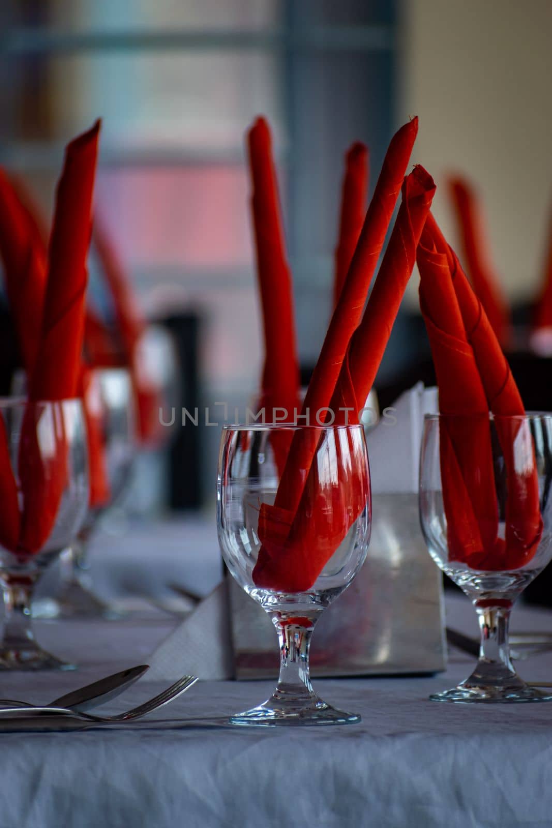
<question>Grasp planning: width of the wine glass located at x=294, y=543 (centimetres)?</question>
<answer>Approximately 8.0 cm.</answer>
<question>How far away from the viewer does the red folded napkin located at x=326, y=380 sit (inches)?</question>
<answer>Roughly 38.0 in.</answer>
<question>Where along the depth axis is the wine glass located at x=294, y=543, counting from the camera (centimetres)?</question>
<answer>Estimated at 93.2 cm.</answer>
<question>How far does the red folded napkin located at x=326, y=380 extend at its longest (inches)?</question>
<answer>It measures roughly 10.5 in.</answer>
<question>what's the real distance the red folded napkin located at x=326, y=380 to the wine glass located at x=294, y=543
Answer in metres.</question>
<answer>I'd say 0.095 m.</answer>
